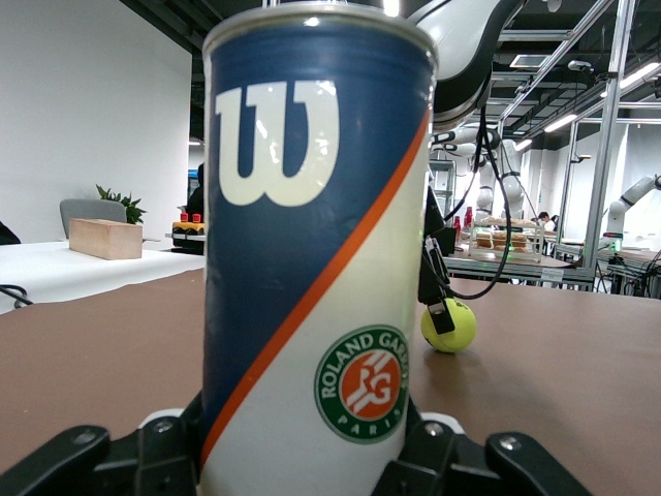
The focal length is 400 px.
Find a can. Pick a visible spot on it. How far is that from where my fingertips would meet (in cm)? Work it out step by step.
Where the fingertips would meet: at (308, 403), depth ≈ 16.4 cm
Can: at (310, 258), depth ≈ 9.6 cm
Forward = object depth - fingertip depth = 9.6 - 16.4 = -6.8 cm
Right of the fingertips ≈ 0.5 cm
Down from the fingertips ≈ -6.1 cm
Total distance = sqrt(forward^2 + right^2 + down^2) = sqrt((-6.8)^2 + 0.5^2 + (-6.1)^2) = 9.1 cm
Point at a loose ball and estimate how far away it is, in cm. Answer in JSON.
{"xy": [463, 329], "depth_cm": 47.2}
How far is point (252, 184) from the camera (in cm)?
9.7
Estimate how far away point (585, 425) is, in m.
0.334
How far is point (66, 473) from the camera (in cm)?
9.4
